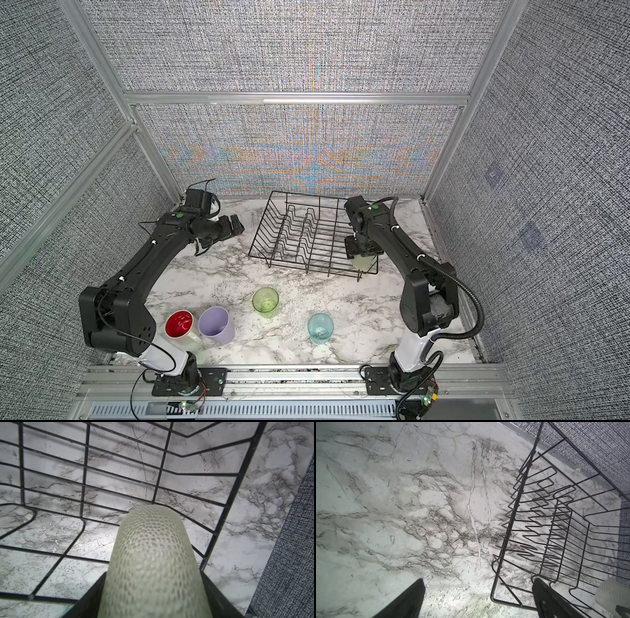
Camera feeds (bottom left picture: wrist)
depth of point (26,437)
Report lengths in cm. Maybe 15.8 centimetres.
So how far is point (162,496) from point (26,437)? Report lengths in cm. Looks like 22.0 centimetres.
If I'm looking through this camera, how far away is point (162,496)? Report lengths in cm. Somewhere near 20.6 centimetres.
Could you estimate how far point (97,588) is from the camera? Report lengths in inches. 2.9 inches.
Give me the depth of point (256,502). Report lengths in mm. Close to 234 millimetres.
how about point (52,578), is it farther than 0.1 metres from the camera yep
